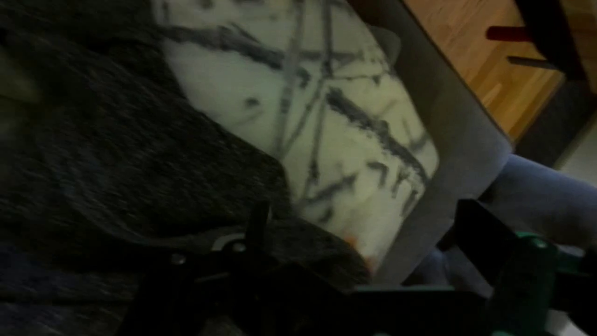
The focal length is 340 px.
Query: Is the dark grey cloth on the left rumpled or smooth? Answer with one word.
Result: Rumpled
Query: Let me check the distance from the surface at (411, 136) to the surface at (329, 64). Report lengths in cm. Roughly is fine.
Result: 15 cm
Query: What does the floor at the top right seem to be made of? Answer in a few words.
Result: Wood, or wood-look boards
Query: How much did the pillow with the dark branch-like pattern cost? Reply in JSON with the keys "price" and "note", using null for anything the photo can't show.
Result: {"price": null, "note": "The photo can't show what the pillow cost."}
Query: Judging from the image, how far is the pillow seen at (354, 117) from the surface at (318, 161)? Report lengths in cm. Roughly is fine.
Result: 6 cm
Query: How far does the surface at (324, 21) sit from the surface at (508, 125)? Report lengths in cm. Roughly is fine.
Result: 148 cm
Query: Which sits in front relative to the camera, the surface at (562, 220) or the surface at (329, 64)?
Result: The surface at (329, 64)
